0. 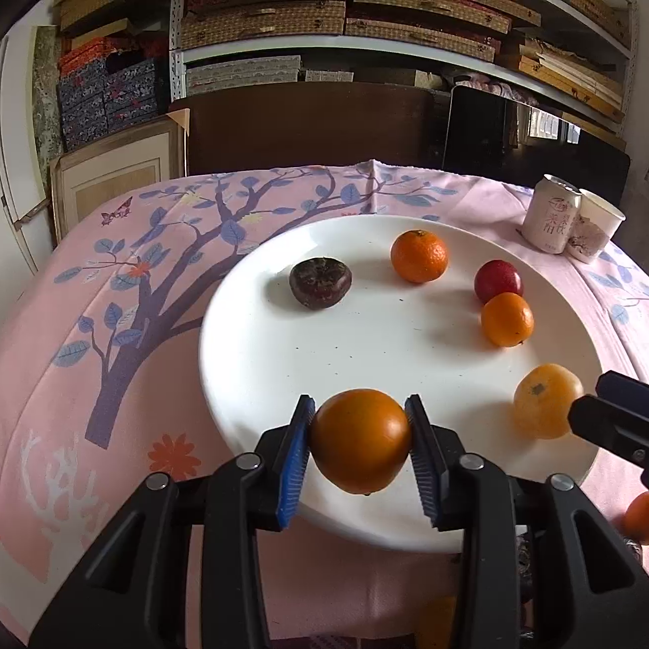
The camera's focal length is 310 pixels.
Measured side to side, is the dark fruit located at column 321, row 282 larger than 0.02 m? Yes
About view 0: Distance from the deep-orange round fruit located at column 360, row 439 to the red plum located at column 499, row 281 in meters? 0.167
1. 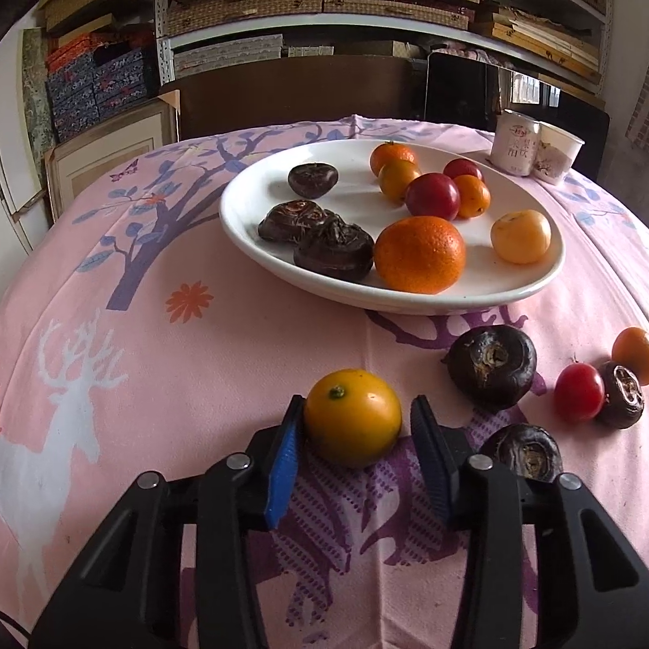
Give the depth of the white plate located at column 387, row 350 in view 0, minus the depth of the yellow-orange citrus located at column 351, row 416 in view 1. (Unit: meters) 0.094
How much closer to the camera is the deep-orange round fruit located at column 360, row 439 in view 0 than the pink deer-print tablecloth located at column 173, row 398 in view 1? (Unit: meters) 0.035
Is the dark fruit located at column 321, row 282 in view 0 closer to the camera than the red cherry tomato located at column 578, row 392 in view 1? No
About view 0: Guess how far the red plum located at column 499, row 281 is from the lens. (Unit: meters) 0.205
